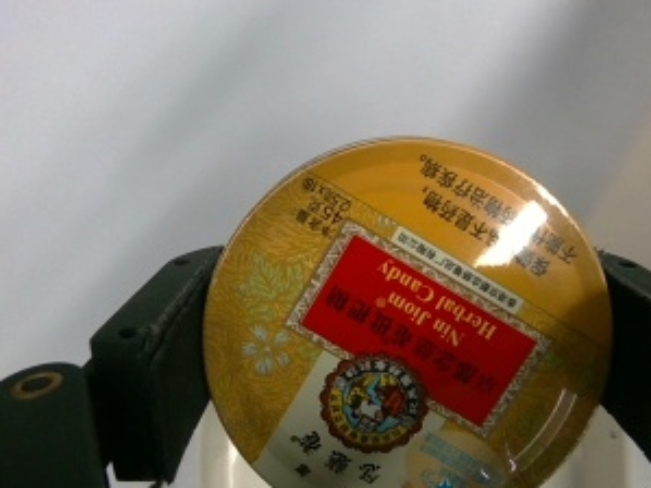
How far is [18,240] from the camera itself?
217mm

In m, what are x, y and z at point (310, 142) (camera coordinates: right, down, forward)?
(-0.006, -0.045, 0.211)

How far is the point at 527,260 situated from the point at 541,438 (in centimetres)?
3.1

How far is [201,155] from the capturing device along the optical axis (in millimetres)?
213

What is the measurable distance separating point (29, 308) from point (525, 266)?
0.219 metres

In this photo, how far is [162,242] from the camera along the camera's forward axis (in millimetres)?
215

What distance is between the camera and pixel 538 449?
0.079 m

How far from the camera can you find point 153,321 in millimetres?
71

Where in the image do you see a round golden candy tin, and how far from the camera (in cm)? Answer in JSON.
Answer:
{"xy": [406, 334], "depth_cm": 7.8}

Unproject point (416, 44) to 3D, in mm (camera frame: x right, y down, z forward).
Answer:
(41, -89, 209)

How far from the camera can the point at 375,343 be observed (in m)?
0.078

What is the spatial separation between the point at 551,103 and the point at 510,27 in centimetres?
3.9

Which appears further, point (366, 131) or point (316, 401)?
point (366, 131)

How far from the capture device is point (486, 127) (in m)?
0.208

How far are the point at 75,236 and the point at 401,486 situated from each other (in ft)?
0.621

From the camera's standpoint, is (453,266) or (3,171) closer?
(453,266)

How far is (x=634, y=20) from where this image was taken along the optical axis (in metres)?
0.205
